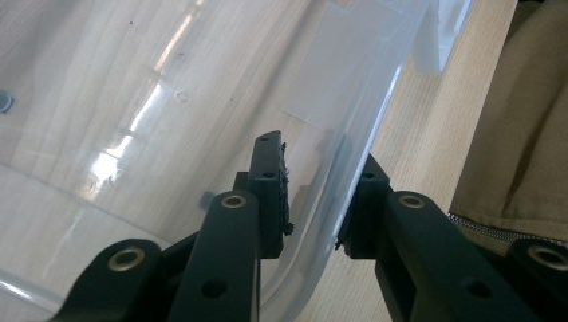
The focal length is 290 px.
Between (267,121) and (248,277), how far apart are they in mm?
122

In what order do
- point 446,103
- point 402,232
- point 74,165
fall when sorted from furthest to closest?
point 446,103
point 74,165
point 402,232

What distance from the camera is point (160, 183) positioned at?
0.155 metres

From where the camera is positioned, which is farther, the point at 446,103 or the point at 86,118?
the point at 446,103

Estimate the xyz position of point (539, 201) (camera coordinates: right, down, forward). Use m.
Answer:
(0.131, 0.021, 0.148)

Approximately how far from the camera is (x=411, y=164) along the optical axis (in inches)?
6.98

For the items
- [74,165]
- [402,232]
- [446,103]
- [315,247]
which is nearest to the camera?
[402,232]

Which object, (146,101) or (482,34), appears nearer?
(146,101)

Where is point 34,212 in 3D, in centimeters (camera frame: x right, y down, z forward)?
(-12.6, 2.6, 14.6)

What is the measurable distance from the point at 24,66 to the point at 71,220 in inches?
3.42

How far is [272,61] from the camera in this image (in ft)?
0.566

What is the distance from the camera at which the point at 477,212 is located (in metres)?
0.172

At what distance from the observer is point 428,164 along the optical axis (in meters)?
0.179

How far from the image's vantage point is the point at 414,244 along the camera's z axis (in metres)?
0.061

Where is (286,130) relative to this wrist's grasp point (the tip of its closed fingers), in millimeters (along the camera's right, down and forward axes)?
(-4, -13, 60)

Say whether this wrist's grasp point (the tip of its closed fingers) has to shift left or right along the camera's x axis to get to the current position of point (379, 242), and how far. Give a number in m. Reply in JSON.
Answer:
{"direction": "right", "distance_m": 0.023}

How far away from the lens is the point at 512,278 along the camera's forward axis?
0.061 meters

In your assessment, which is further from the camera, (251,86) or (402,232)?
(251,86)

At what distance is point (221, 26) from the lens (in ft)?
0.562

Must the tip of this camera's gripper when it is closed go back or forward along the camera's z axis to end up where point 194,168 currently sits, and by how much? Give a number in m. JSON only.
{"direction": "forward", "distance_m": 0.051}

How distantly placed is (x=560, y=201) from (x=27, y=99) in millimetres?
277

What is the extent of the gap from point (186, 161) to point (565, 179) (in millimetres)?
194

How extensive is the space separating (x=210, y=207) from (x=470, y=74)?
0.197 m

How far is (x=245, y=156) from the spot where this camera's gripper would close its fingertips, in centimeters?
6.1

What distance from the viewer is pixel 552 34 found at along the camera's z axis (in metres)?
0.208

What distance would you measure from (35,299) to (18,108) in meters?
0.098

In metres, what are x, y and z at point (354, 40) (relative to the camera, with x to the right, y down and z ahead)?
(0.044, -0.075, 0.181)
